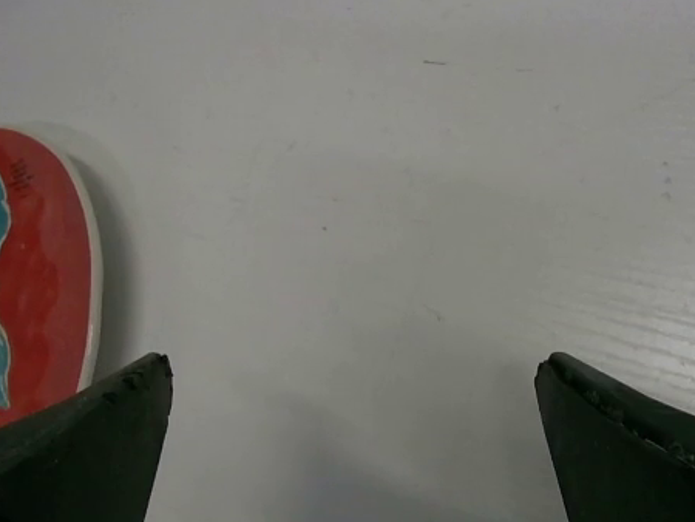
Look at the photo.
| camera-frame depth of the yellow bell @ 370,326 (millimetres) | yellow bell not found |
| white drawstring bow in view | no |
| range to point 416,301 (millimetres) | 208 |
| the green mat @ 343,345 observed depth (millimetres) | green mat not found |
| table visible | yes |
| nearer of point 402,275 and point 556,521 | point 556,521 |
